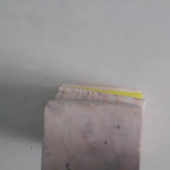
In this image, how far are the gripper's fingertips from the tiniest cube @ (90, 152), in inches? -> around 0.8 inches
